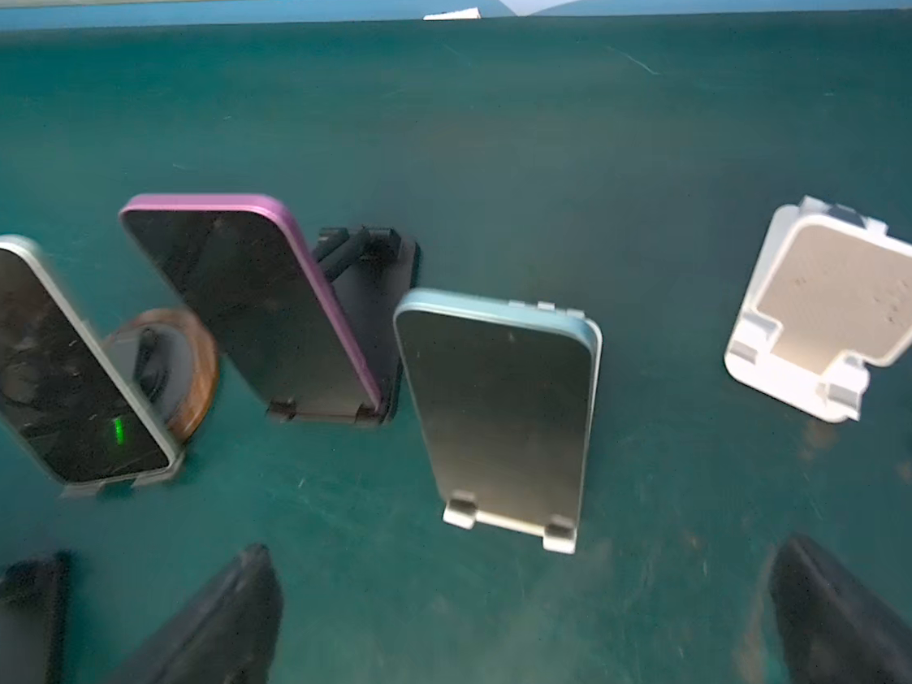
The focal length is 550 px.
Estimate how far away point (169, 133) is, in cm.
44.9
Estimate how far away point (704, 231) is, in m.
0.35
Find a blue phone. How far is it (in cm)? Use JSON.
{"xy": [504, 402], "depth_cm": 20.0}
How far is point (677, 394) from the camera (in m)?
0.31
